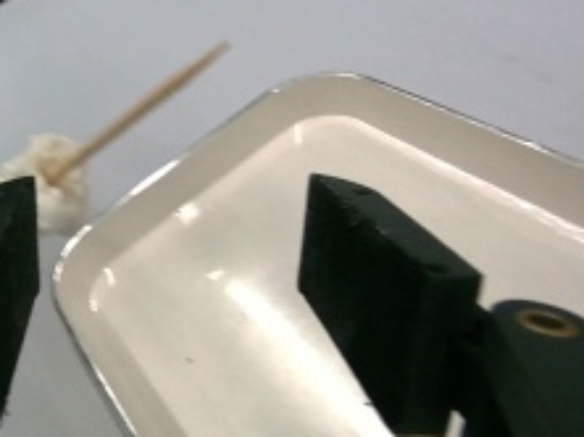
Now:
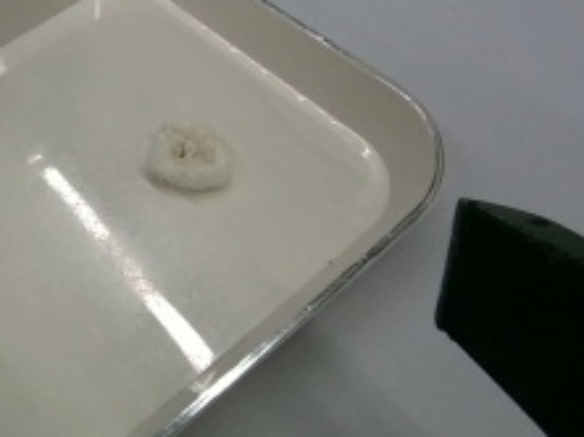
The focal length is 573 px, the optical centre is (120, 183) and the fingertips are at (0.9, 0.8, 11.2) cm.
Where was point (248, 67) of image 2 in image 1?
[460, 179]
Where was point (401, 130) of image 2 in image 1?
out of view
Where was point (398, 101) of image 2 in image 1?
out of view
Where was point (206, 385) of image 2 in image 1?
out of view
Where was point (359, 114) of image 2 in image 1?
out of view
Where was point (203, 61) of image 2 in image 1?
[411, 177]
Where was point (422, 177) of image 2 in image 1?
out of view
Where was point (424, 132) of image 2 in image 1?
out of view
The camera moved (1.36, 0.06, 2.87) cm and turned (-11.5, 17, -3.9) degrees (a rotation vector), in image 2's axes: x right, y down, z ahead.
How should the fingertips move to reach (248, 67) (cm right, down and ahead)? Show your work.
Same point in image 1: (460, 179)
Lens distortion: small, but the point shifts too little to triangulate reliably
Depth by eye ~ 18.7 cm
Right of the camera = (x - centre x) * depth / focal length = (248 - 120) * 18.7 / 573 = 4.2 cm
Down from the camera = (y - centre y) * depth / focal length = (67 - 183) * 18.7 / 573 = -3.8 cm
Offset = (right, down, depth) - fingertips = (4.2, -3.8, 18.7) - (0.9, 0.8, 11.2) = (3.3, -4.6, 7.5) cm
If I closed now, would that point be between the fingertips? no
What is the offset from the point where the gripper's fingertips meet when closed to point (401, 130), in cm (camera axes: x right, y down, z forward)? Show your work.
Same point in image 1: out of view, so can't triangulate
Depth by eye ~ 15.2 cm
Right of the camera = (x - centre x) * depth / focal length = (401 - 120) * 15.2 / 573 = 7.5 cm
Down from the camera = (y - centre y) * depth / focal length = (130 - 183) * 15.2 / 573 = -1.4 cm
Offset = (right, down, depth) - fingertips = (7.5, -1.4, 15.2) - (0.9, 0.8, 11.2) = (6.6, -2.2, 4.0) cm
If I closed now, would that point be between the fingertips? no
